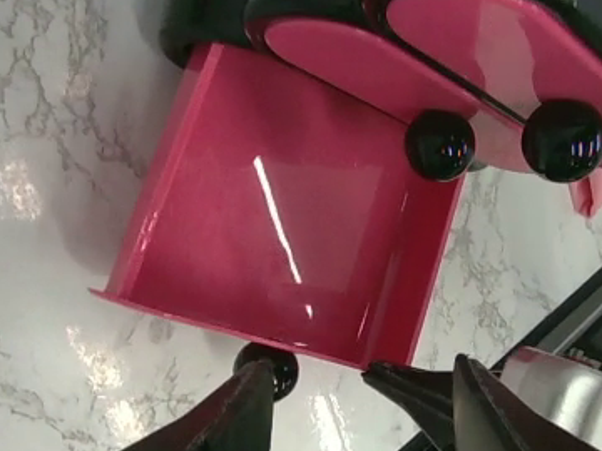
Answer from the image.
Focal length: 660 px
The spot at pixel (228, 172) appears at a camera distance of 318 millimetres.
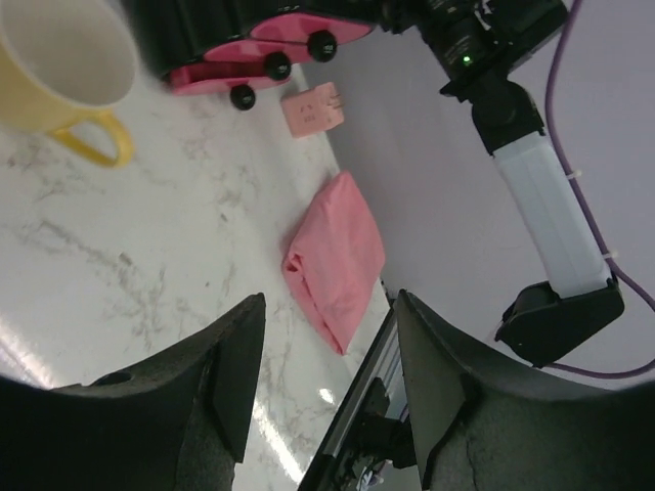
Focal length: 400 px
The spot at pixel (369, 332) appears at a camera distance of 740 millimetres.
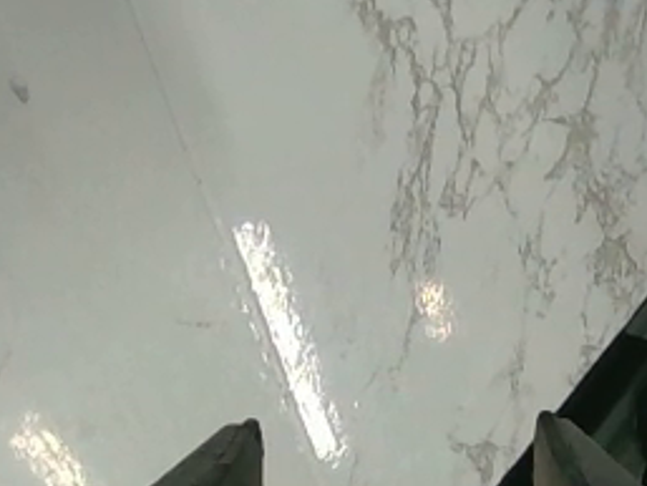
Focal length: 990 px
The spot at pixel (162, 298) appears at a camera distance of 221 millimetres.
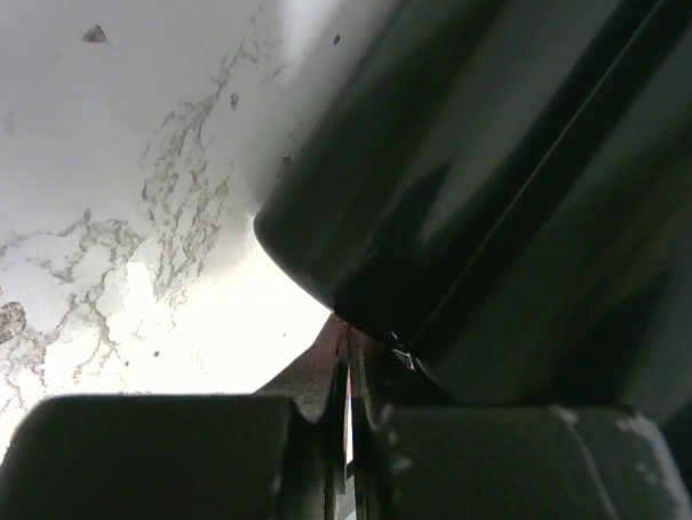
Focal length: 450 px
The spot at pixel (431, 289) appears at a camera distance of 106 millimetres.
